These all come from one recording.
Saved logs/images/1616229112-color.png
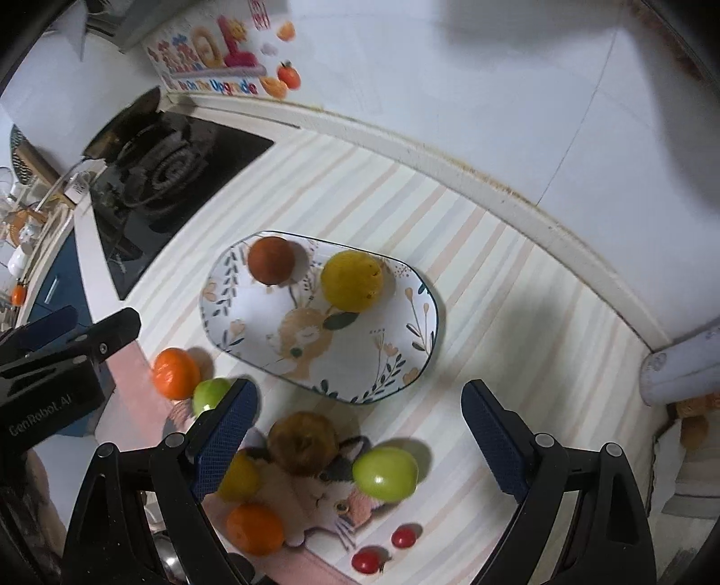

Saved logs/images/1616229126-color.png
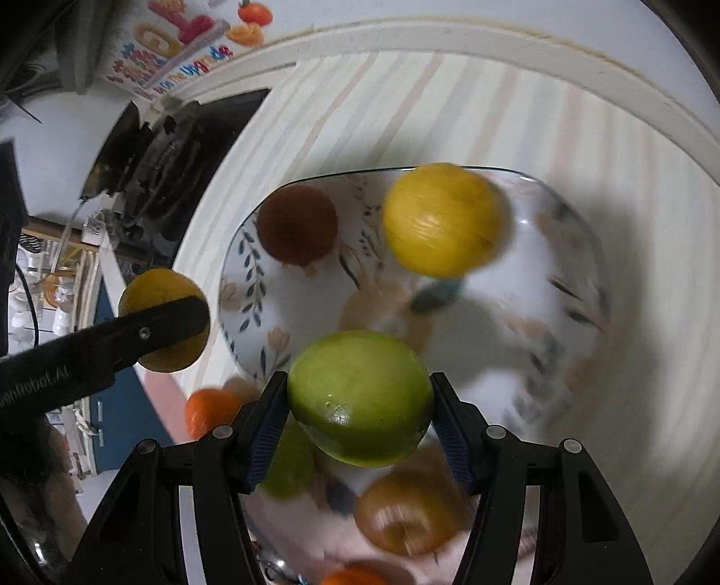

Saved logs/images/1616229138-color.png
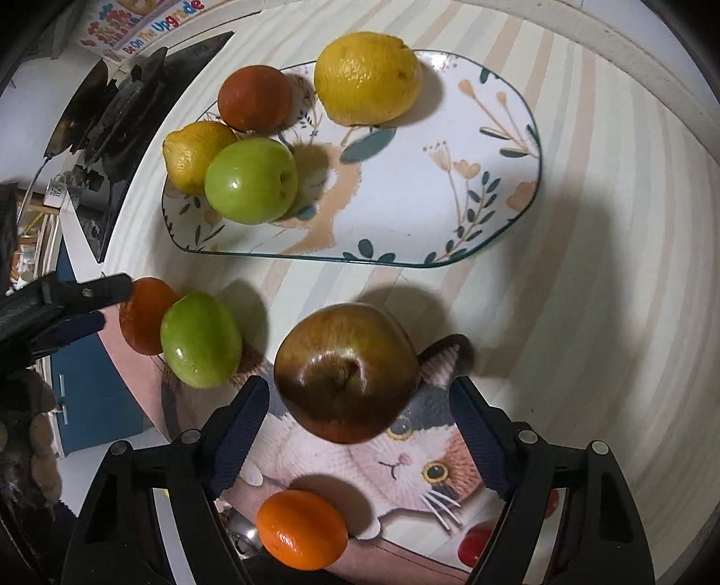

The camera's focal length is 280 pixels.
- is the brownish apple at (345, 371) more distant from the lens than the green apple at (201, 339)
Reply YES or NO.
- NO
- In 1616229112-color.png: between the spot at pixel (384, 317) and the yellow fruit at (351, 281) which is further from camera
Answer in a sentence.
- The spot at pixel (384, 317), it's more distant.
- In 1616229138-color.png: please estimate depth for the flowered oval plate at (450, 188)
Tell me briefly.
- Depth: 13.8 centimeters.
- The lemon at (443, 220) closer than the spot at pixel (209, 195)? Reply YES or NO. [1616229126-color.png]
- YES
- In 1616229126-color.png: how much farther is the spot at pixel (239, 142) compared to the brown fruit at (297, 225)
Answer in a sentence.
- Depth difference is 13.9 centimeters.
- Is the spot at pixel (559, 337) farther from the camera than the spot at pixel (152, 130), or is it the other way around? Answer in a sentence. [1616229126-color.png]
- The farther one is the spot at pixel (152, 130).
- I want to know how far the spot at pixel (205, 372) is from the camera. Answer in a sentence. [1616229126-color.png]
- The camera is 25.9 centimeters from the spot at pixel (205, 372).
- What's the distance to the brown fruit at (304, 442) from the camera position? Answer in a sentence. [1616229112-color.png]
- The depth is 21.5 centimeters.
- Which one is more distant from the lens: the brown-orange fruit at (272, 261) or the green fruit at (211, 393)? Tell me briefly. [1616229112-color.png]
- Farther: the brown-orange fruit
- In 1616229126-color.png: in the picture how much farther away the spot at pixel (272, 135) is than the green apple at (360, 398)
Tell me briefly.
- Close to 18.3 centimeters.
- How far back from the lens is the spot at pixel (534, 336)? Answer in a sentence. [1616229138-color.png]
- Its depth is about 13.1 centimeters.
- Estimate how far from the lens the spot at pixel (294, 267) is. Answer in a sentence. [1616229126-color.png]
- Its depth is about 21.3 centimeters.
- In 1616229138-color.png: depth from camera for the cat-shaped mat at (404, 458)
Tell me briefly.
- About 14.8 centimeters from the camera.
